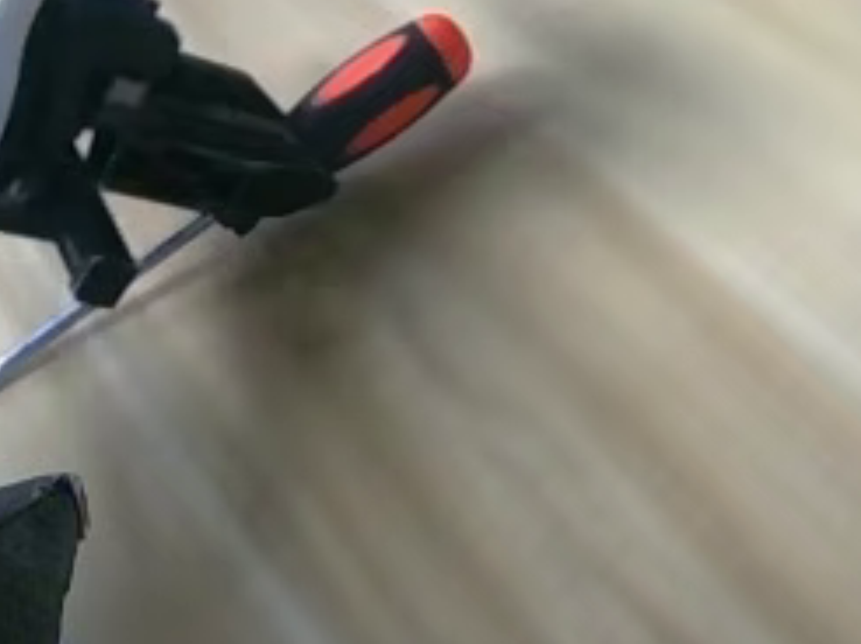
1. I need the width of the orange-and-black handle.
About 24 millimetres.
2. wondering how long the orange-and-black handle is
Somewhere around 54 millimetres.
